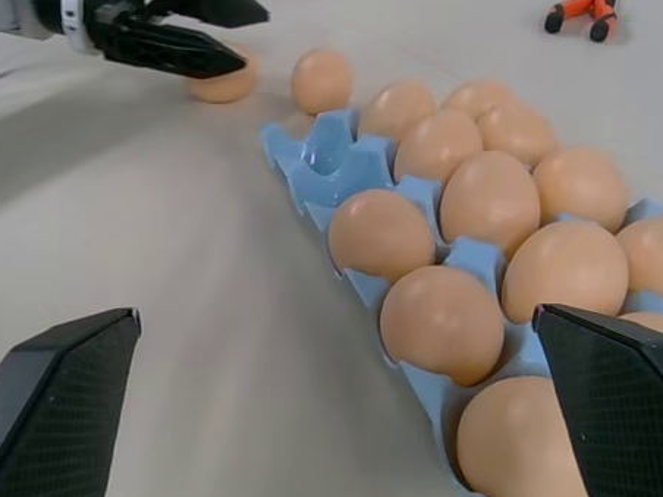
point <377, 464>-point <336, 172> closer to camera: Point <377, 464>.
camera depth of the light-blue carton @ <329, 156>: 12.8 inches.
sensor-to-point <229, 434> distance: 7.9 inches.
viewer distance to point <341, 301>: 10.1 inches.
